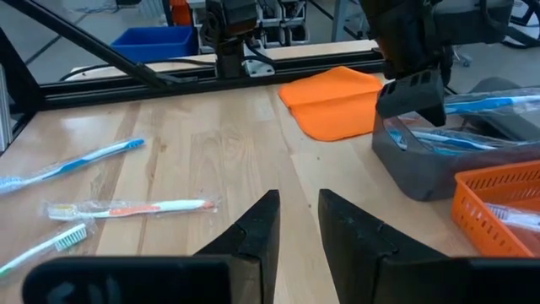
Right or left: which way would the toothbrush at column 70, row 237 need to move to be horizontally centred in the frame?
right
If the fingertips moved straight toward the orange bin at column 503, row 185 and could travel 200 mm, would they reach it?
no
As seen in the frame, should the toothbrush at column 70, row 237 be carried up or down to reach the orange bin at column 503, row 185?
up
